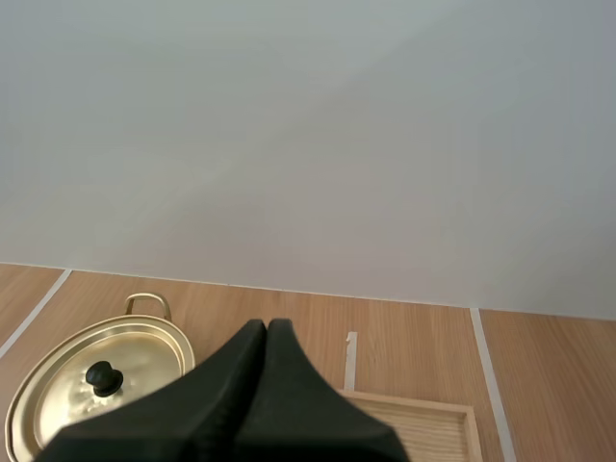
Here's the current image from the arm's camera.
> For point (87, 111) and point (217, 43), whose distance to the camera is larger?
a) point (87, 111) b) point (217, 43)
a
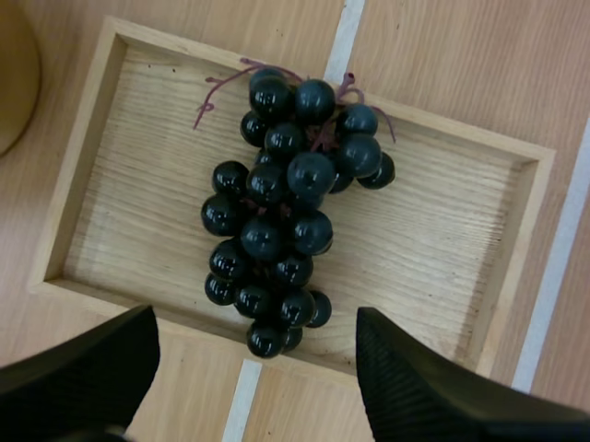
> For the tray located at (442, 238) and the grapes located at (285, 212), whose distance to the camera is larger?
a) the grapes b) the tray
b
